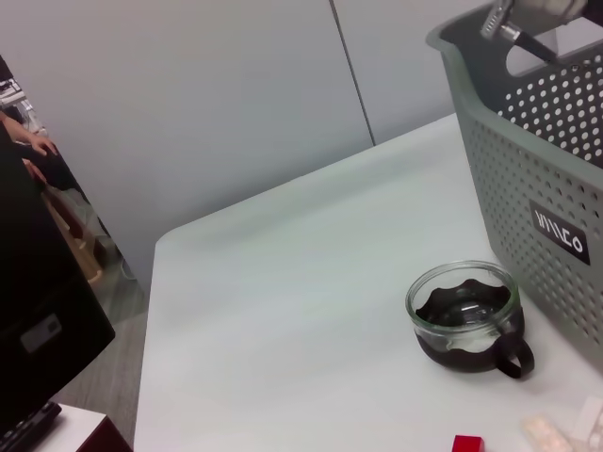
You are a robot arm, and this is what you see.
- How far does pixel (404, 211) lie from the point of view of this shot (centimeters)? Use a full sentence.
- Along the camera's viewing axis, pixel (404, 211) is 60.3cm out.
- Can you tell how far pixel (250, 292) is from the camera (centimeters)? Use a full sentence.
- The range from the camera to pixel (250, 292) is 57.8cm.
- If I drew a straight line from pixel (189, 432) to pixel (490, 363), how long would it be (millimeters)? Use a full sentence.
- A string stretched from pixel (189, 432) to pixel (490, 363) would measure 231mm.
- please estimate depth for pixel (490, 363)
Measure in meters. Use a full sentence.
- Relative to the camera, pixel (490, 363) sits at a depth of 0.384m.
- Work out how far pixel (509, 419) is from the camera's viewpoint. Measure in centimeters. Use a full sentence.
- The camera is separated from pixel (509, 419) by 35.2cm.
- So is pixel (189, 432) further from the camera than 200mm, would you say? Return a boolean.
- True
